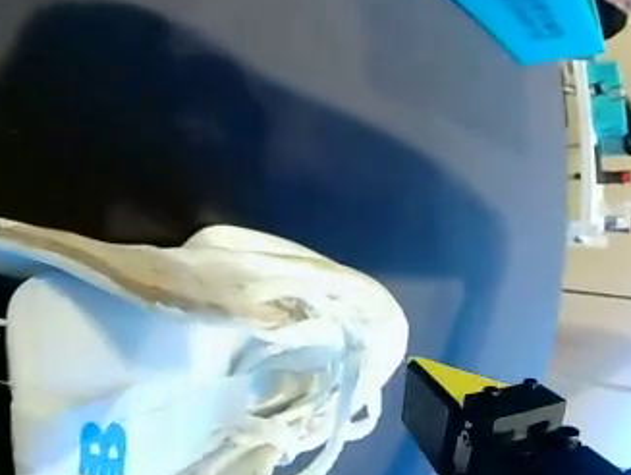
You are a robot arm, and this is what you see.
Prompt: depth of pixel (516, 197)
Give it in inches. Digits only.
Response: 18.9

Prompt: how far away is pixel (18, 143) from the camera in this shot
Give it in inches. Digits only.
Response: 5.1

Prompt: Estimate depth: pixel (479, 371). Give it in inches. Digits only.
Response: 17.7

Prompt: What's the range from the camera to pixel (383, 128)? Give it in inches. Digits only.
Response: 11.1

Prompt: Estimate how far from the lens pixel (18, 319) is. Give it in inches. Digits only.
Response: 2.7

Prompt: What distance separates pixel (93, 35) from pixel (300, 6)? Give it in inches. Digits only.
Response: 5.2

